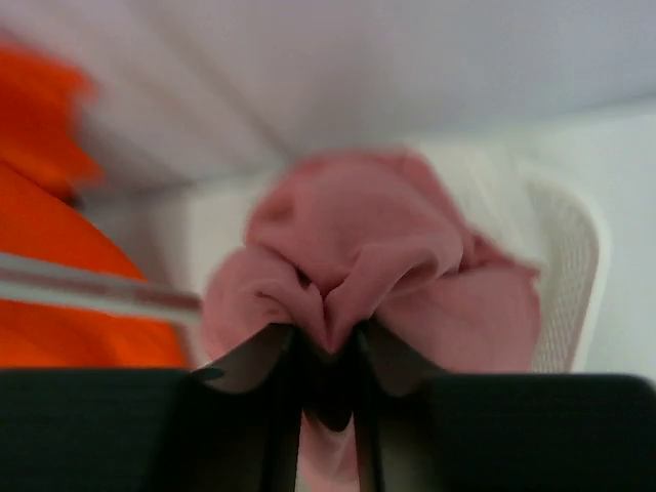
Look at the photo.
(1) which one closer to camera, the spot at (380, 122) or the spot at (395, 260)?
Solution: spot at (395, 260)
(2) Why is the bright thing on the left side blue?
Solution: It isn't blue; it's orange.
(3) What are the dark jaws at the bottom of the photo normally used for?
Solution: Gripping and picking things up
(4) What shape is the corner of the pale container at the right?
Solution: The container's corner is rounded.
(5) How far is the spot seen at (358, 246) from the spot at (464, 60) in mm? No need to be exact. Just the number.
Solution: 327
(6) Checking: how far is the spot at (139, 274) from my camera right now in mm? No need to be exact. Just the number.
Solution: 480
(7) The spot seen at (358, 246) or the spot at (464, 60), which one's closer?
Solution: spot seen at (358, 246)
